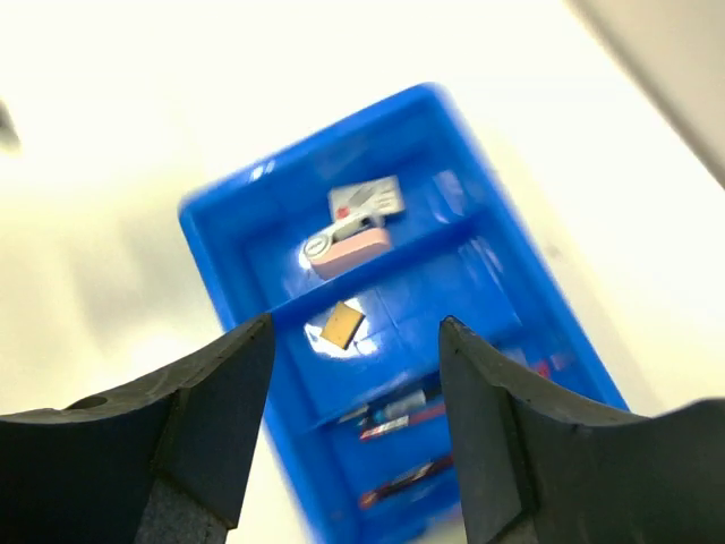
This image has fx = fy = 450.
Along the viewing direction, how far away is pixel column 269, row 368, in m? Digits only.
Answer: 0.141
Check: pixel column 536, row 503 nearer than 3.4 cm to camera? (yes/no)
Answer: No.
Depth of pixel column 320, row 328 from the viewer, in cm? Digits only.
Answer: 36.8
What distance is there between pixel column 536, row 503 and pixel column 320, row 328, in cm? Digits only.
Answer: 31.3
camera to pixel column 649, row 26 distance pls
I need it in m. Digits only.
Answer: 0.338
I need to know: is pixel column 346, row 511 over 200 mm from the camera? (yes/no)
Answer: Yes.
